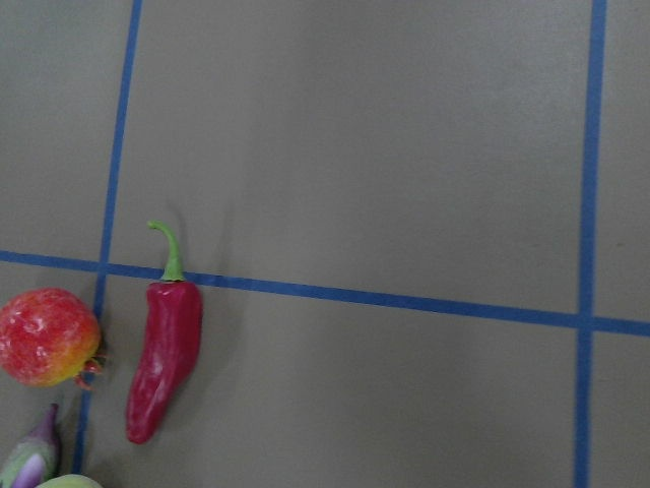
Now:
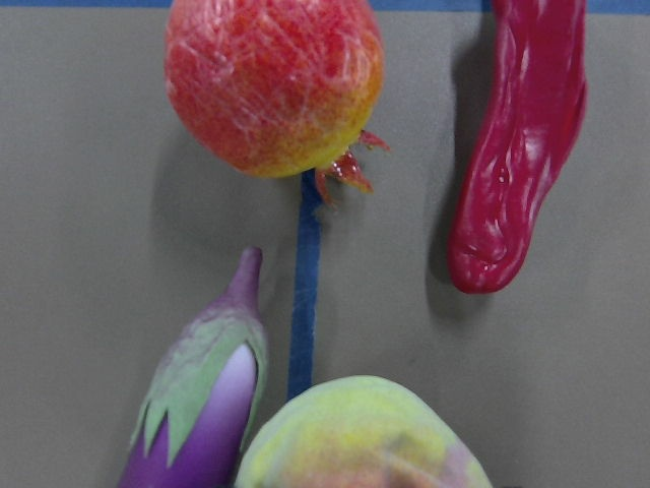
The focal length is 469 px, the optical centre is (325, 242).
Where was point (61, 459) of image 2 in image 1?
out of view
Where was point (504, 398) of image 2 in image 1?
out of view
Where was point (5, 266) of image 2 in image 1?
out of view
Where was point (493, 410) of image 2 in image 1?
out of view
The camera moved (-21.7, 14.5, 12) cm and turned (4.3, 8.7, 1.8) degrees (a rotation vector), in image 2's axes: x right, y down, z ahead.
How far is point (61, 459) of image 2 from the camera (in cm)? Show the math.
Same point in image 1: out of view, so can't triangulate
Depth ≈ 18.8 cm
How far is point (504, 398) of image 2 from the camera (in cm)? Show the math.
Same point in image 1: out of view, so can't triangulate
Depth ≈ 18.6 cm
